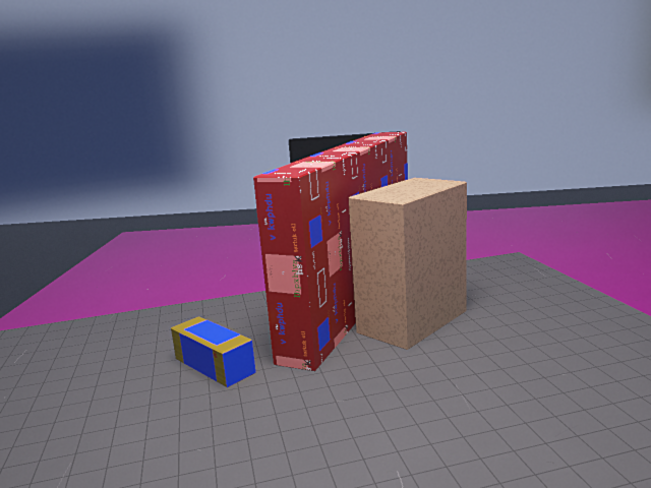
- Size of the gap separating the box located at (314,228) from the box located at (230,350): 1.4 centimetres
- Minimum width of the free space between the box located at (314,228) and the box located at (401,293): 0.6 centimetres
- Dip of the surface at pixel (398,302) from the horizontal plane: 90°
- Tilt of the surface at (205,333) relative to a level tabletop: 0°
